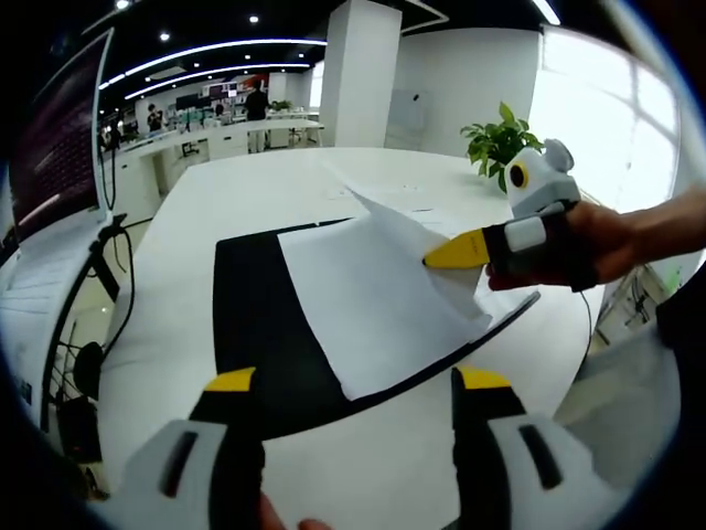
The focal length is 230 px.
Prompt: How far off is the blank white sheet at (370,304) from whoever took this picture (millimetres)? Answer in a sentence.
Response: It's about 279 mm away.

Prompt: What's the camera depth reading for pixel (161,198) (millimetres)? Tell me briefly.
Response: Estimated at 2162 mm.

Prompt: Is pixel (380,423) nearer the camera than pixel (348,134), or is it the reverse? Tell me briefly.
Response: Pixel (380,423), it seems.

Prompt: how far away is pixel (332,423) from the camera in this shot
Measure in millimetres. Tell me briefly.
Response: Approximately 170 mm.

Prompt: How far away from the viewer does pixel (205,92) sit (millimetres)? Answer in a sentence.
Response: The depth is 3284 mm.

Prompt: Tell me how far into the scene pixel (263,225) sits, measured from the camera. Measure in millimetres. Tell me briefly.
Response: 405 mm, roughly.

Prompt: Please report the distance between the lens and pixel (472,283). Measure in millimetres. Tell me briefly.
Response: About 176 mm from the camera.

